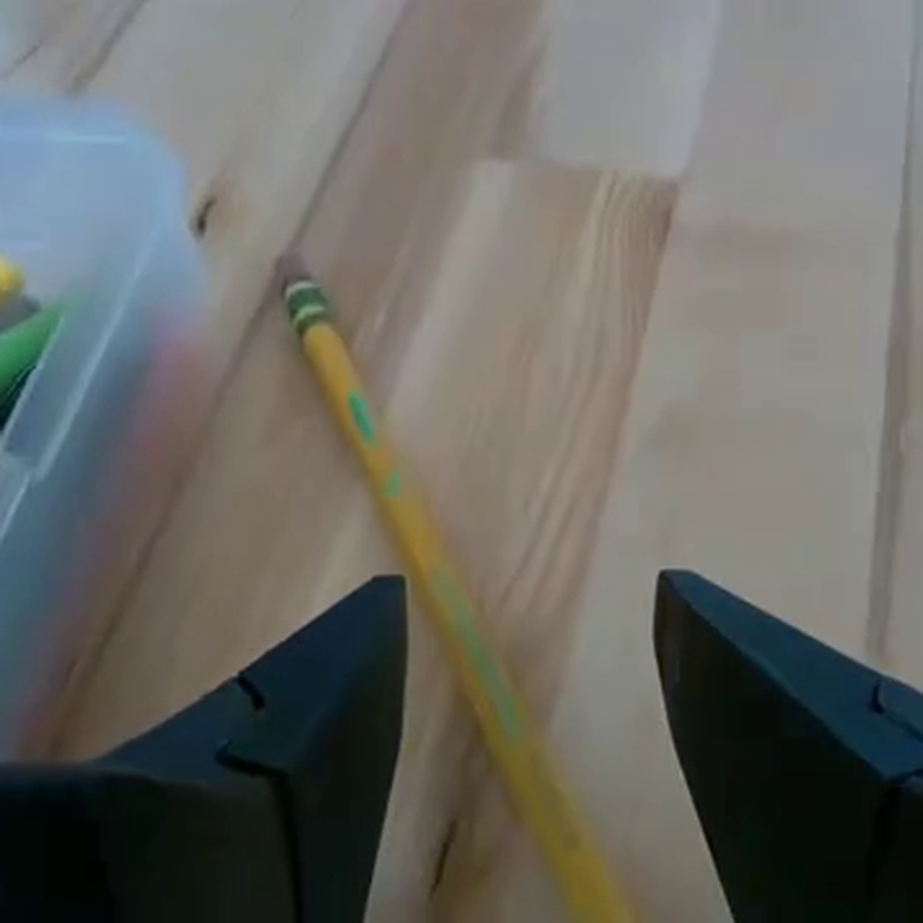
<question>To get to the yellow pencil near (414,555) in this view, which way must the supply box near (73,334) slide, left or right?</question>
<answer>right</answer>
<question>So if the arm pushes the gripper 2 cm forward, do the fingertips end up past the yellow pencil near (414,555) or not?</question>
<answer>no</answer>
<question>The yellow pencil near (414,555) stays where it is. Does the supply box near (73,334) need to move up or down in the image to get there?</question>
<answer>down</answer>
